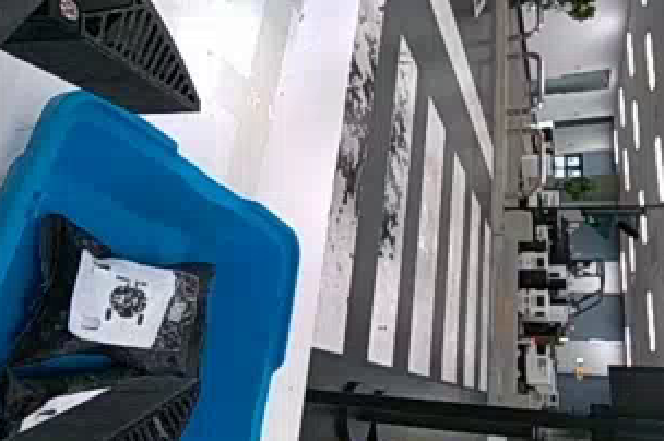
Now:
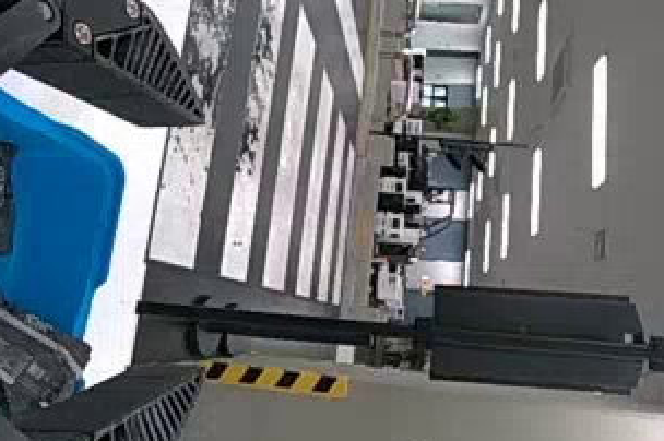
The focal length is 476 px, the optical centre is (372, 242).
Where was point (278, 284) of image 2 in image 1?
[424, 370]
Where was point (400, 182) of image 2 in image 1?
[541, 257]
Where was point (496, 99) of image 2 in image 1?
[640, 160]
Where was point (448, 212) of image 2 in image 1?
[599, 286]
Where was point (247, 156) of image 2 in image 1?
[388, 240]
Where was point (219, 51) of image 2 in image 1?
[359, 146]
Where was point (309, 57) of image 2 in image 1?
[439, 144]
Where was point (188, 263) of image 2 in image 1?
[338, 348]
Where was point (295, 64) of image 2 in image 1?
[428, 151]
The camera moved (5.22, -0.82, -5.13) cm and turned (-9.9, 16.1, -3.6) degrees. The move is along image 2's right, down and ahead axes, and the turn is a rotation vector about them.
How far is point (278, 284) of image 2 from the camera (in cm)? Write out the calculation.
Same point in image 1: (424, 370)
Lens distortion: small
Without the rotation = (424, 370) rotated by (9.9, -16.1, 3.6) degrees = (284, 284)
Disparity in x = 284 - 278 = 6 px, too small to triangulate
Depth: about 373.4 cm
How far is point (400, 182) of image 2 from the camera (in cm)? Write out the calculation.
Same point in image 1: (541, 257)
Lens distortion: small
Without the rotation = (541, 257) rotated by (9.9, -16.1, 3.6) degrees = (403, 181)
Disparity in x = 403 - 400 = 3 px, too small to triangulate
Depth: about 970.9 cm
